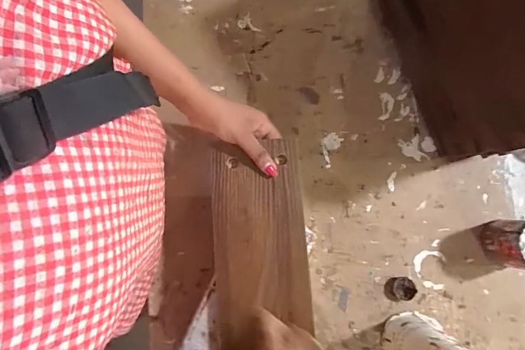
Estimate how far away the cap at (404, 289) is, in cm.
49.5
